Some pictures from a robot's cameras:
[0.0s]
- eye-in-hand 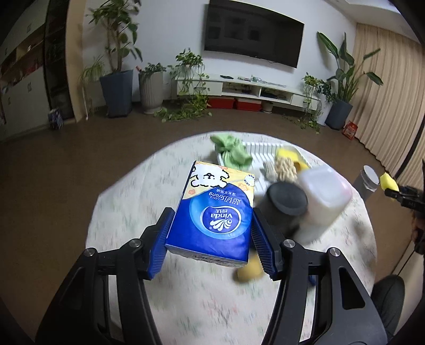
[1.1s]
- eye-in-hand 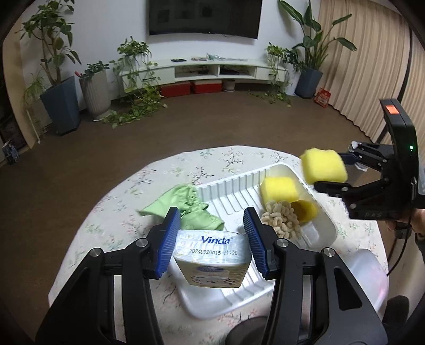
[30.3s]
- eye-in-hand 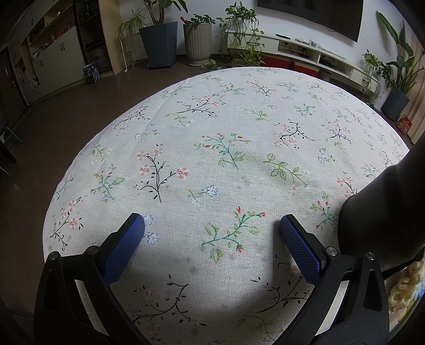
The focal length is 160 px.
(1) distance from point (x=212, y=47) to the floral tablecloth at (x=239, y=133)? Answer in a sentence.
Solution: The Euclidean distance from point (x=212, y=47) to the floral tablecloth at (x=239, y=133) measures 1.89 metres.
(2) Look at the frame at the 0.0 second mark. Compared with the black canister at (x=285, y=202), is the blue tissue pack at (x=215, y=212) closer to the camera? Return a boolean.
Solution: True
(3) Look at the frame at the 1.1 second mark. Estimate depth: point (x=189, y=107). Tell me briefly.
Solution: In camera coordinates, point (x=189, y=107) has a depth of 1.50 metres.
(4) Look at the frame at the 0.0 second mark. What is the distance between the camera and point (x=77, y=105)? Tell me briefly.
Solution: The image puts point (x=77, y=105) at a depth of 1.49 metres.
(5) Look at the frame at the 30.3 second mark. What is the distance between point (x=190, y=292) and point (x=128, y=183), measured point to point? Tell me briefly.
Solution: Point (x=190, y=292) and point (x=128, y=183) are 0.10 metres apart.
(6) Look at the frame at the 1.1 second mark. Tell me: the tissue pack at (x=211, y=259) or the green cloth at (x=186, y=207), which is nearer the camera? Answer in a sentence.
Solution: When the tissue pack at (x=211, y=259) and the green cloth at (x=186, y=207) are compared by distance to the camera, the closer is the tissue pack.
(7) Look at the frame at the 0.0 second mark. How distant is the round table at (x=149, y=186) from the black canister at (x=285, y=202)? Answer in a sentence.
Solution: The black canister at (x=285, y=202) and the round table at (x=149, y=186) are 0.28 metres apart.
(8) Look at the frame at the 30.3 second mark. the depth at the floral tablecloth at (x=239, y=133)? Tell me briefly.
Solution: The floral tablecloth at (x=239, y=133) sits 0.17 metres from the camera.
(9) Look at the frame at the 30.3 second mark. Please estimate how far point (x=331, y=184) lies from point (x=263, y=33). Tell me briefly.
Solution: The 3D distance between point (x=331, y=184) and point (x=263, y=33) comes to 1.70 metres.
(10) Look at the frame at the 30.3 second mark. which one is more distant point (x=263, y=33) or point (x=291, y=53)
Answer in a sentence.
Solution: From the camera's viewpoint, the farther of point (x=263, y=33) and point (x=291, y=53) is point (x=291, y=53).
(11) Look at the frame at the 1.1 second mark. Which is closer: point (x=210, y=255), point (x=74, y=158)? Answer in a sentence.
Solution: Point (x=210, y=255) and point (x=74, y=158) differ in depth, and the closer of them is point (x=210, y=255).
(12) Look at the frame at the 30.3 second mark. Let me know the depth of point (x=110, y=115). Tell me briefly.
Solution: Point (x=110, y=115) sits 1.03 metres from the camera.
